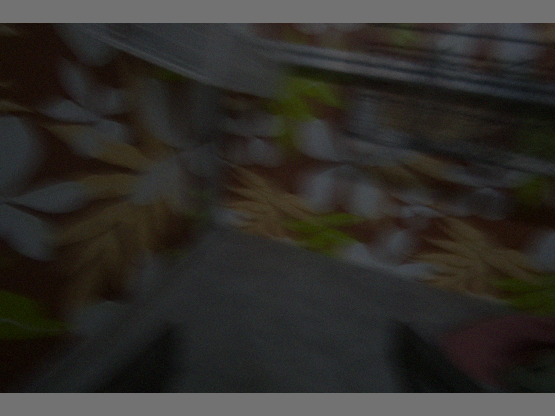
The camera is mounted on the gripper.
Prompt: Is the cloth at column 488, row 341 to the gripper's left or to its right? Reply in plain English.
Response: Going by the photo, right.

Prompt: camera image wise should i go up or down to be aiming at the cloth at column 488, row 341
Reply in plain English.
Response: The answer is down.

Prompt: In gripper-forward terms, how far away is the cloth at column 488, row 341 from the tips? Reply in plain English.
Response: Approx. 16.0 cm.

